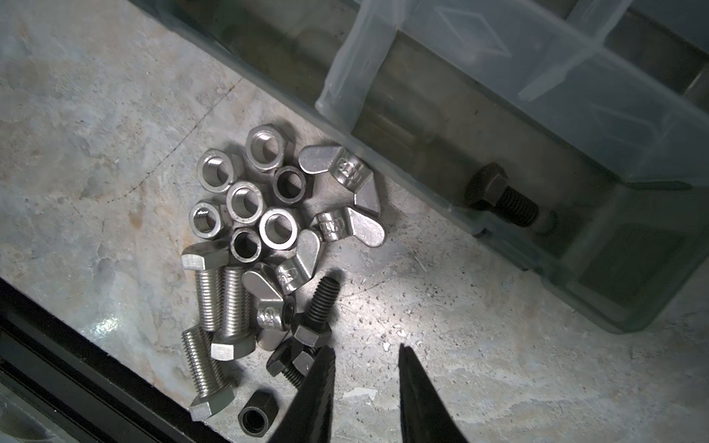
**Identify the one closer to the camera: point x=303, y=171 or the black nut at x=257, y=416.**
point x=303, y=171

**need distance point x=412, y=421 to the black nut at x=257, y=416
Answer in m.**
0.148

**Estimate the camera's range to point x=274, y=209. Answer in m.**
0.143

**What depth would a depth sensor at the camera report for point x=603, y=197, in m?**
0.133

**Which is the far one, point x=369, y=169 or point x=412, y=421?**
point x=369, y=169

